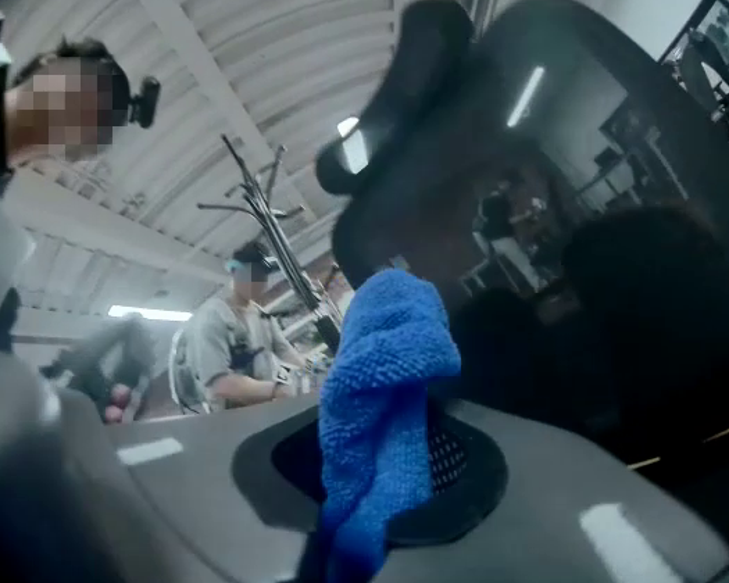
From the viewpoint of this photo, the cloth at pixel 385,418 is 7.0 centimeters away.
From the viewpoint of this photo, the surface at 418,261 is 23.7 centimeters away.
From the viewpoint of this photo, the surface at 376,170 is 28.4 centimeters away.
